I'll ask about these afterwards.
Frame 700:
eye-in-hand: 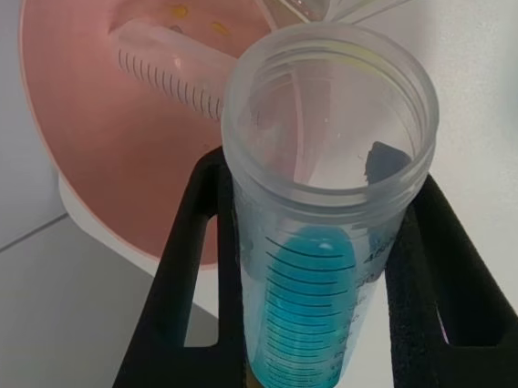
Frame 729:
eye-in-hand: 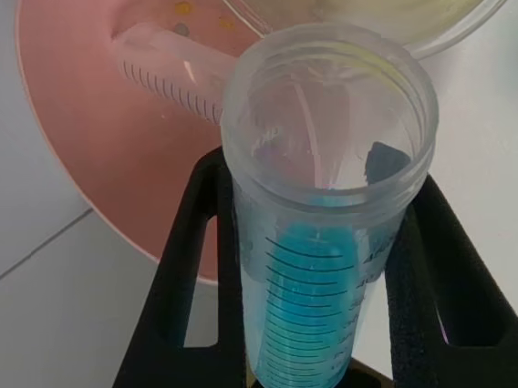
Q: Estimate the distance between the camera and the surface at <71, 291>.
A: 46.4 cm
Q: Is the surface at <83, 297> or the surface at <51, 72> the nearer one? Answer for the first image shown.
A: the surface at <51, 72>
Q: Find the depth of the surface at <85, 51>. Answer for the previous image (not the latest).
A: 28.6 cm
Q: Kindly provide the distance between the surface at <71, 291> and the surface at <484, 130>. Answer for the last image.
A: 34.5 cm
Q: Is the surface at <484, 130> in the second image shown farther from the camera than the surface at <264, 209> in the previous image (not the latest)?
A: yes
